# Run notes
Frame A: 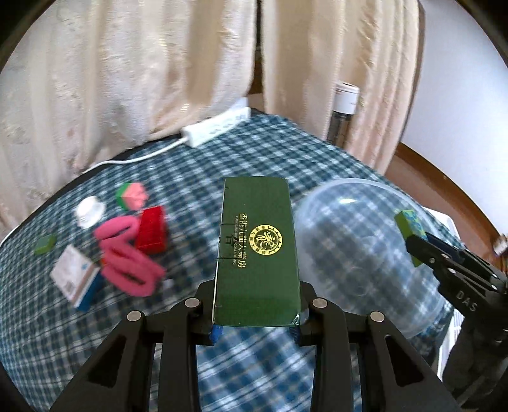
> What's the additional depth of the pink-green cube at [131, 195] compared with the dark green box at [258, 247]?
The pink-green cube at [131, 195] is farther by 6.7 inches.
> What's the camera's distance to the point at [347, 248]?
Approximately 8.7 inches.
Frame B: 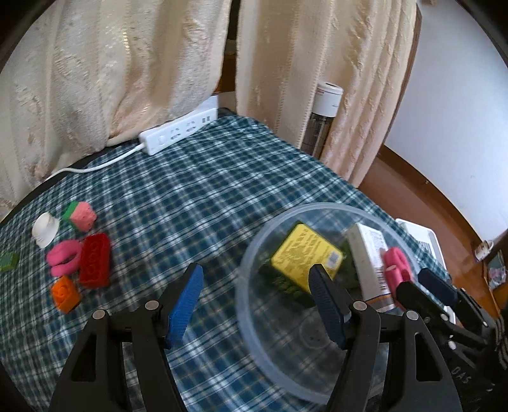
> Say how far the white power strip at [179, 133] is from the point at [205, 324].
Close to 13.8 inches.
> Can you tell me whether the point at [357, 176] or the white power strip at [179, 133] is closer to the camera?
The white power strip at [179, 133] sits closer.
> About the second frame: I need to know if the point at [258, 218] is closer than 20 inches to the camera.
Yes
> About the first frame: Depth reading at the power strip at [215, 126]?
The depth is 16.0 inches.
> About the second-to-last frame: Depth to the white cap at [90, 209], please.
9.7 inches or so.
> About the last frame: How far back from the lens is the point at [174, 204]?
The depth is 10.0 inches.
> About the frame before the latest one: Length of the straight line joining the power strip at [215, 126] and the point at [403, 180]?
Best guess: 79.1 inches.
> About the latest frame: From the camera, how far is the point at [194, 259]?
The point at [194, 259] sits about 8.0 inches away.
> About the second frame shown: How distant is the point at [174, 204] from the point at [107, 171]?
My estimate is 7.5 inches.
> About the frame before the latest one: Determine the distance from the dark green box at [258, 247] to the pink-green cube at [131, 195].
Around 10.0 inches, point to point.
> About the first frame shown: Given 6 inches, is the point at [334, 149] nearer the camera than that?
No
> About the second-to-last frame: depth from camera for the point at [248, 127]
Approximately 17.7 inches.
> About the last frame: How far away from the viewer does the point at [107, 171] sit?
Depth: 11.5 inches.
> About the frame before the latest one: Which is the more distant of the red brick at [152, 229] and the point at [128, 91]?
It would be the point at [128, 91].
